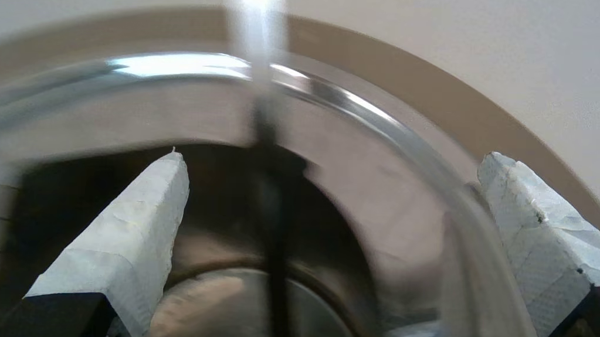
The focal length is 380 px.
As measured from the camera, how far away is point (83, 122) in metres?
0.169

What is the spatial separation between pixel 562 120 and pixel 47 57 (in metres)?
0.248

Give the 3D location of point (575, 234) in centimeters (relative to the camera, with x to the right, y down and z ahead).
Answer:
(4.6, 1.1, 6.3)

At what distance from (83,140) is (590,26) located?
275 mm

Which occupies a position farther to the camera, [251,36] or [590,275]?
[251,36]

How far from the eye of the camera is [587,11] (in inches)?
8.99

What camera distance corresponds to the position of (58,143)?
0.161 meters

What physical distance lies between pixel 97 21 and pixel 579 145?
0.244 metres

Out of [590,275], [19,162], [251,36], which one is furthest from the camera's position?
[251,36]

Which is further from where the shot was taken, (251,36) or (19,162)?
(251,36)

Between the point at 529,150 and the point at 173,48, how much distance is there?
174 millimetres

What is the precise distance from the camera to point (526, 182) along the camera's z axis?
76 mm

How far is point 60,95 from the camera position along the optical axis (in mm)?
174

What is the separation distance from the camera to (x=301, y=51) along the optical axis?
198 mm

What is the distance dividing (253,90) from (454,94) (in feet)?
0.319

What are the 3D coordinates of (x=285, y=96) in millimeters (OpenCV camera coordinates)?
(-7, -34, 181)

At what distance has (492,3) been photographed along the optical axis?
230 mm

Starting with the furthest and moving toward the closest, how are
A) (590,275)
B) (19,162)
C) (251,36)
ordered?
(251,36), (19,162), (590,275)

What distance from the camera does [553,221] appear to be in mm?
66

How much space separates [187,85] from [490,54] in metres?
0.158

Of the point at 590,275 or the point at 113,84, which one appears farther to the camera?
the point at 113,84

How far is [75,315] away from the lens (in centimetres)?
4.9

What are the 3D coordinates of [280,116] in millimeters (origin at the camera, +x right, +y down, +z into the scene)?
(-9, -24, 176)
